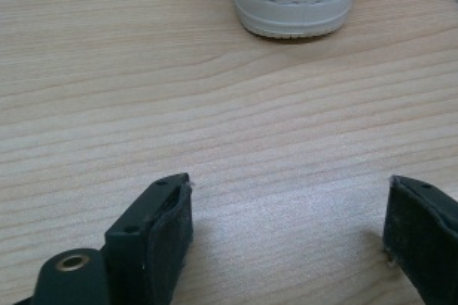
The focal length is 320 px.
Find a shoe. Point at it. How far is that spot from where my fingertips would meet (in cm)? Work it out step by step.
Where the fingertips would meet: at (288, 197), depth ~ 11.2 cm
Shoe: at (277, 18), depth ~ 14.2 cm
Forward = object depth - fingertip depth = 14.2 - 11.2 = 3.0 cm
Right of the fingertips ~ -0.2 cm
Down from the fingertips ~ -7.7 cm
Total distance = sqrt(forward**2 + right**2 + down**2) = sqrt(3.0**2 + (-0.2)**2 + (-7.7)**2) = 8.3 cm
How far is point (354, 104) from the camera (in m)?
0.135
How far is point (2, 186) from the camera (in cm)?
11.5
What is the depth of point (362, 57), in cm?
15.0
